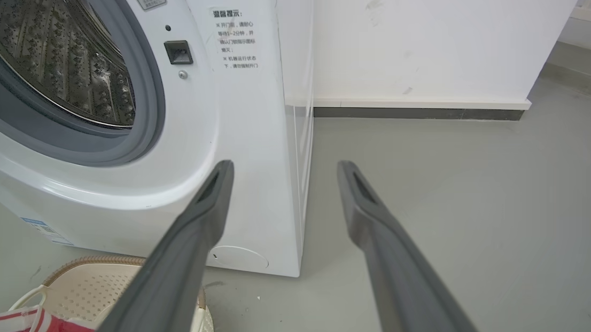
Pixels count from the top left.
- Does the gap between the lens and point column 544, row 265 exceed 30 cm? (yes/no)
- Yes.
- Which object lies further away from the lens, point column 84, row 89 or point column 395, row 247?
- Point column 84, row 89.
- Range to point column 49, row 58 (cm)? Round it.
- 50 cm.
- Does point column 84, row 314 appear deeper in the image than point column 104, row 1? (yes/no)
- Yes.
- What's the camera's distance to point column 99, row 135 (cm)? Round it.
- 42 cm.
